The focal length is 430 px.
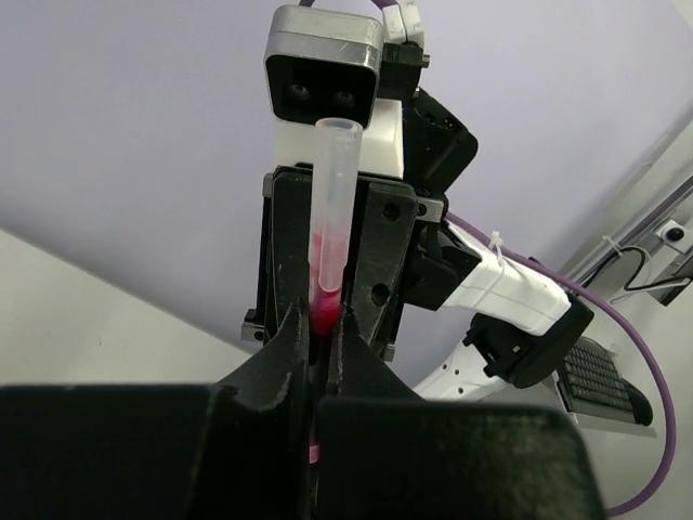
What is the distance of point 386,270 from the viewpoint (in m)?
0.18

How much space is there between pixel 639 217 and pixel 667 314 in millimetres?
349

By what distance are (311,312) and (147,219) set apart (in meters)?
0.68

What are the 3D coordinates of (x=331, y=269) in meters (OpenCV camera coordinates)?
(-0.004, 0.002, 0.120)

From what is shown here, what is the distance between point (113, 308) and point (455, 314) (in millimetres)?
613

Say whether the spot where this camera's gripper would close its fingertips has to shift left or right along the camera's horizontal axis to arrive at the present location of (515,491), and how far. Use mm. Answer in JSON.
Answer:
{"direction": "right", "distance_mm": 18}

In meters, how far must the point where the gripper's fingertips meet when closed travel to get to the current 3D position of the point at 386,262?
0.04

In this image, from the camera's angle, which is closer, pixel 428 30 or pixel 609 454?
pixel 428 30

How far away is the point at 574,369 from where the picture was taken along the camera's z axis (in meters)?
0.73

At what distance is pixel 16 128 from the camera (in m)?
0.64

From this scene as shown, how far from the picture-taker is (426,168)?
0.26 metres

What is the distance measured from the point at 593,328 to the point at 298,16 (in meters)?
1.03

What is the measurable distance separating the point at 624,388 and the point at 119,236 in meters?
1.03

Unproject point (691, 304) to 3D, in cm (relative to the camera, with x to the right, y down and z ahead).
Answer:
(76.9, 9.3, 93.0)

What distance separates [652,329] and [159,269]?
3.447ft

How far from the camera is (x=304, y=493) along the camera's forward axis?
0.08 metres

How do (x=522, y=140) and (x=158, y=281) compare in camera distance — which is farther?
(x=158, y=281)

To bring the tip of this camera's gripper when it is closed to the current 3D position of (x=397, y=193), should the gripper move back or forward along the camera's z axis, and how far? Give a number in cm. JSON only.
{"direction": "forward", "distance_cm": 2.6}

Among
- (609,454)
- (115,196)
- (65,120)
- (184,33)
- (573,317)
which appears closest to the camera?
(573,317)

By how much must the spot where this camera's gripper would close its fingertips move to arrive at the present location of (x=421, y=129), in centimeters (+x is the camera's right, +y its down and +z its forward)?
(5.0, -9.3, 9.1)

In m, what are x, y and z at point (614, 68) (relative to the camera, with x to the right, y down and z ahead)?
(0.434, -0.312, 0.674)

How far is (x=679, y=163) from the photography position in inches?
29.65

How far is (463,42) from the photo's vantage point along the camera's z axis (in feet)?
2.10

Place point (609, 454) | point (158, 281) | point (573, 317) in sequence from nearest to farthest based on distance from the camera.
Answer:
1. point (573, 317)
2. point (158, 281)
3. point (609, 454)

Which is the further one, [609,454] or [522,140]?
[609,454]

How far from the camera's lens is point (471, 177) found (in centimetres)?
73.9

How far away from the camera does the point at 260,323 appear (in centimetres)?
21.0
